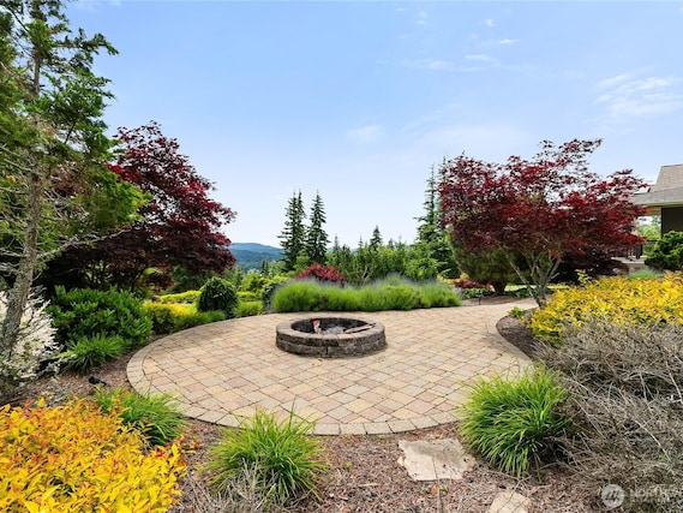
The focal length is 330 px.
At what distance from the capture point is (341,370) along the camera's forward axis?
4164 mm

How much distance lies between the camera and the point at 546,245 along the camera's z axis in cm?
579

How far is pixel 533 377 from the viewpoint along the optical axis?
2.82 metres

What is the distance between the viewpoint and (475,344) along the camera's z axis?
17.7 feet

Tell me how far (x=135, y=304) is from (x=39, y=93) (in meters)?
3.19

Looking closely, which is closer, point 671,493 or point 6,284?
point 671,493

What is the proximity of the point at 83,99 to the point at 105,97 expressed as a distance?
0.58ft

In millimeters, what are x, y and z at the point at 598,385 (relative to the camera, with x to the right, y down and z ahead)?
(1864, 936, 2465)

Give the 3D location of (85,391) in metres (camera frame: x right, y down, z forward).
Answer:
(-2.72, 1.43, 3.35)

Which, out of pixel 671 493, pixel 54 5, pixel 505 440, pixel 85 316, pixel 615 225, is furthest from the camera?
pixel 615 225

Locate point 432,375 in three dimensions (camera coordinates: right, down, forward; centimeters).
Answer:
(110, 145, 403)

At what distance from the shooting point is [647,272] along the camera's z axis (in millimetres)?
11473

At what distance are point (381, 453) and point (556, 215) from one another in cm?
475

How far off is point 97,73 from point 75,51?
0.37 meters

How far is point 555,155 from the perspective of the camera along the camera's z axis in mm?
5928

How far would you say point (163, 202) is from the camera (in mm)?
5782

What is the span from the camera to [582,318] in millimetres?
3926

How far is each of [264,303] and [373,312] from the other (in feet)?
10.6

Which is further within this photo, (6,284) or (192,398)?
(6,284)

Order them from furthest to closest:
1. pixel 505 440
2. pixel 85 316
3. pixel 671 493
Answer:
pixel 85 316 > pixel 505 440 > pixel 671 493

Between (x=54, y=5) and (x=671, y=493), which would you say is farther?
(x=54, y=5)

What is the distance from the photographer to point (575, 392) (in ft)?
8.07

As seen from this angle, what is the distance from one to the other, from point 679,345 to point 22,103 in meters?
5.61
